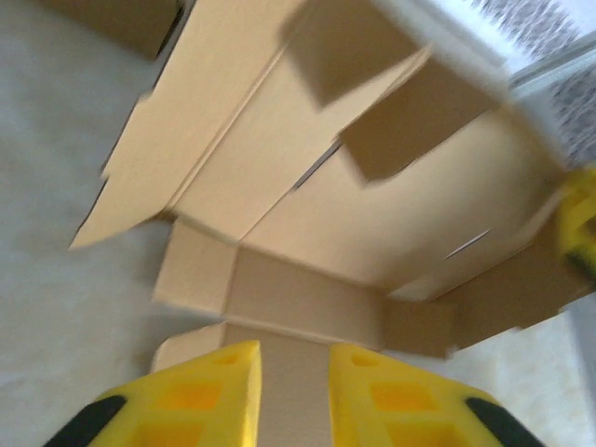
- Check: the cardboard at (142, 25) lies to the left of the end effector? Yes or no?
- Yes
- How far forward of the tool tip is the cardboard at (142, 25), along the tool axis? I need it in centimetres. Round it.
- 17cm
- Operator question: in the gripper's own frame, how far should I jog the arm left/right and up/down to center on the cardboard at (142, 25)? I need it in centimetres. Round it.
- Left by 9cm; up by 8cm
